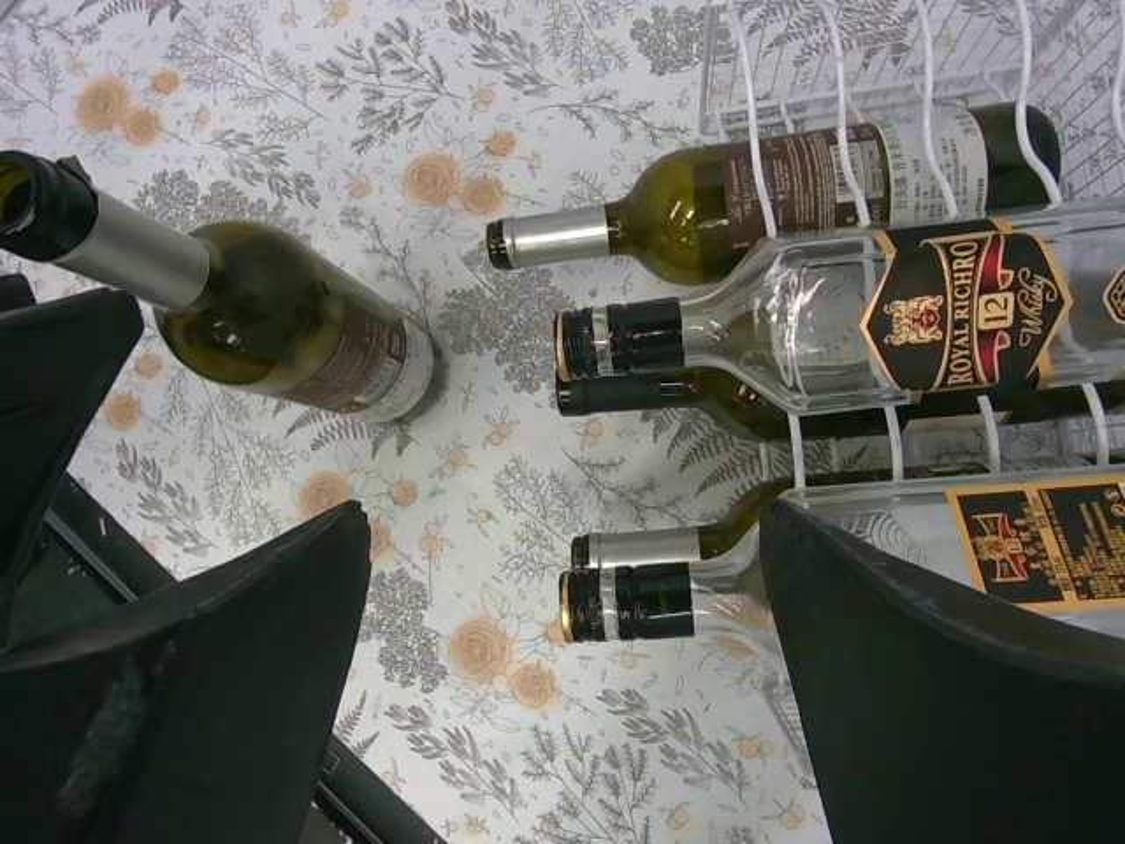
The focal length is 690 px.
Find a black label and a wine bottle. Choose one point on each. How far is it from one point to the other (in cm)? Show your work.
Black label: at (967, 312), depth ≈ 23.8 cm
Wine bottle: at (846, 320), depth ≈ 24.3 cm
Difference in the image plane ≈ 4.1 cm
Depth difference = 24.3 - 23.8 = 0.5 cm
Distance = sqrt(difference in the image plane^2 + depth difference^2) = sqrt(4.1^2 + 0.5^2) = 4.1 cm
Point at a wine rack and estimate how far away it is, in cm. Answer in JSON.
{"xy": [791, 65], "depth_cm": 46.0}
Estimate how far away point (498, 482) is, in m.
0.461
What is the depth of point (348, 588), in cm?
13.4
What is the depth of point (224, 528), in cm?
48.5
